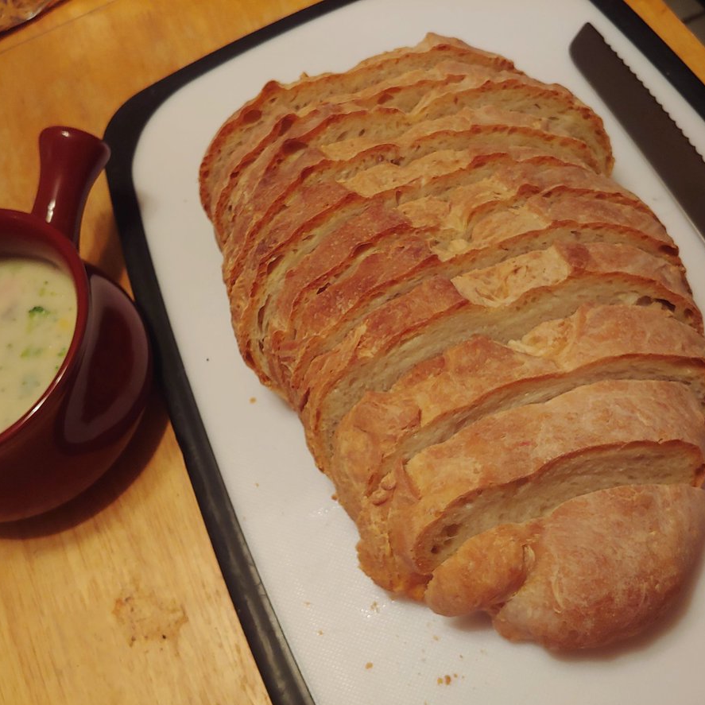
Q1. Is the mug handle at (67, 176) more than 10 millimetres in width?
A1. yes

